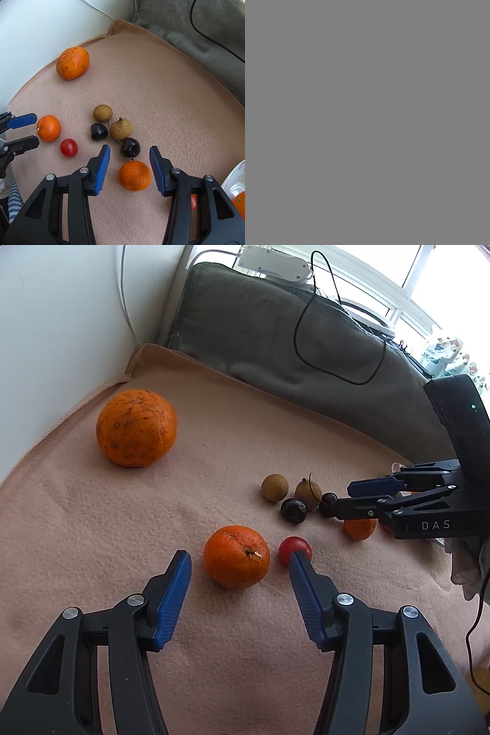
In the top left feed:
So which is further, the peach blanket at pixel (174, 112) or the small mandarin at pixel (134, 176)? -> The peach blanket
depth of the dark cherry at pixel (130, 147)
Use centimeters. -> Around 13.3 cm
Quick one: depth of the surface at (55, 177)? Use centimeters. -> Around 6.7 cm
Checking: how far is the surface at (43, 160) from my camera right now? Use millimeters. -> Around 146 mm
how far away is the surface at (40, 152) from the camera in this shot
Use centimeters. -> Around 15.2 cm
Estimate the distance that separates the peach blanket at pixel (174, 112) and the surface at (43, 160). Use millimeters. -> Around 219 mm
